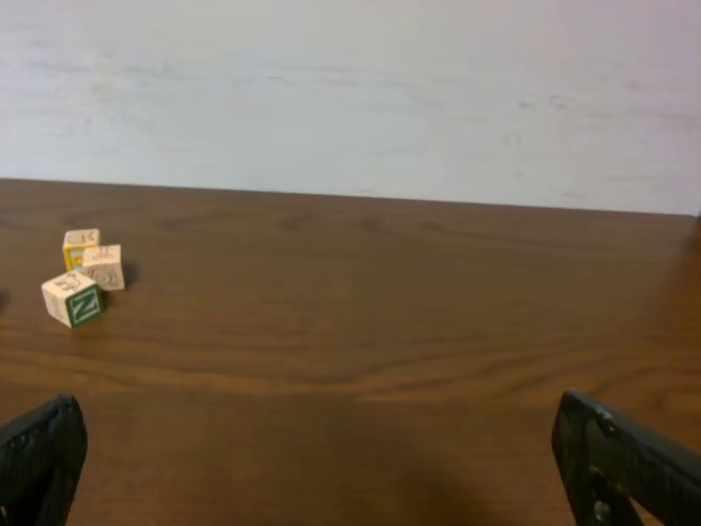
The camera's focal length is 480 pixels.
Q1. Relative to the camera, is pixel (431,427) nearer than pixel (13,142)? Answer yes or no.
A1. Yes.

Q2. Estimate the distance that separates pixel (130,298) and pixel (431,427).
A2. 10.3 inches.

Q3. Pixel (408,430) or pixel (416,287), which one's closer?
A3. Pixel (408,430).

